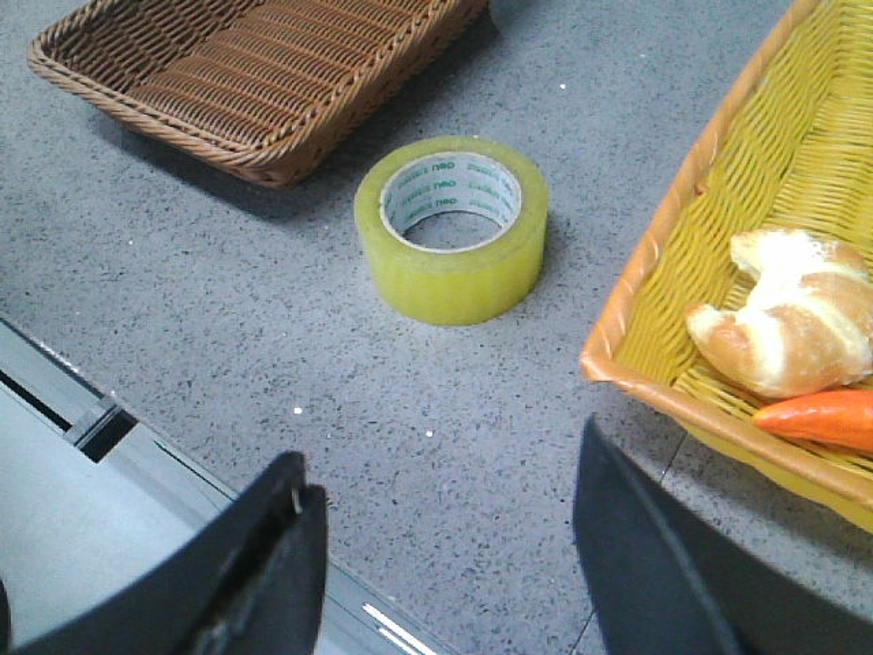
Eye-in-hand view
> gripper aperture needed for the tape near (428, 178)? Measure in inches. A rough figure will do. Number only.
4
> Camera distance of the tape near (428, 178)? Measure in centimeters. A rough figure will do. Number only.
42
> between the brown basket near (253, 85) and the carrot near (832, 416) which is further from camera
brown basket
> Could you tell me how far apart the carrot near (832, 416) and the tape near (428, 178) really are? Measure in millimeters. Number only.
251
